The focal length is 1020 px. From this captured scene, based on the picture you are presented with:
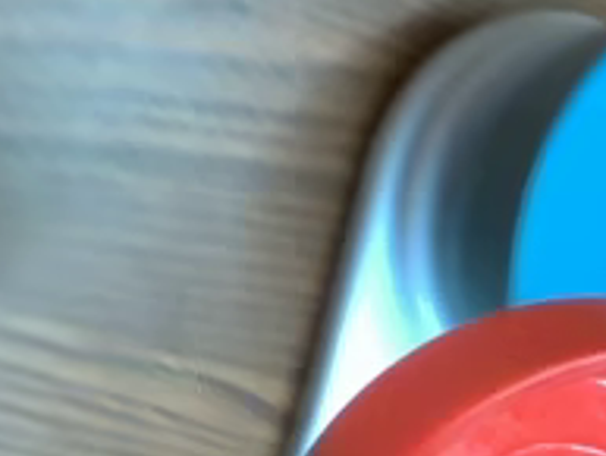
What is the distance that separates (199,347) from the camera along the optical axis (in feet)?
1.13

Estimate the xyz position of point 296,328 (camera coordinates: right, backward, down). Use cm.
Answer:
(-0.2, -36.0, 3.4)

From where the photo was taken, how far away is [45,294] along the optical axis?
12.59 inches

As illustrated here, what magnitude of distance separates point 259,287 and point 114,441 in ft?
0.23

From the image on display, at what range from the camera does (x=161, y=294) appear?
337mm

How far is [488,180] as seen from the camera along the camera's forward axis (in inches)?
11.60

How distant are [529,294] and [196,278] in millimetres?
113

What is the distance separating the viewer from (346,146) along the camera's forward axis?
35.9 cm

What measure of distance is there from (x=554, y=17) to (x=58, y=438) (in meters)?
0.23

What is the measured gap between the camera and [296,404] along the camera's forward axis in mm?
364

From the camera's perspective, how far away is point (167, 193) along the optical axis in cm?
33.3

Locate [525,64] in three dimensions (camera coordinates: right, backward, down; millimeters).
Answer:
(72, -329, -53)

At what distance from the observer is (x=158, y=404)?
34.1cm

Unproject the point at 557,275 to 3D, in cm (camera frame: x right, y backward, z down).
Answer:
(8.8, -35.7, 1.6)

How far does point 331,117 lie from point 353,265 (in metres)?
0.05

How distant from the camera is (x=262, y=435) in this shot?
36.0cm

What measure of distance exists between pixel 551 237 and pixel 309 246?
83 mm
